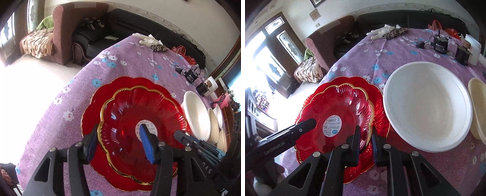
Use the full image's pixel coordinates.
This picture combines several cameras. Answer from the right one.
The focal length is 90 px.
Camera distance of the larger plate at x=377, y=96?
The camera is 14.4 cm from the larger plate at x=377, y=96.
Camera distance of the big white bowl at x=425, y=105?
The camera is 14.7 cm from the big white bowl at x=425, y=105.
Camera distance of the leopard pouch at x=396, y=34?
The camera is 32.3 cm from the leopard pouch at x=396, y=34.
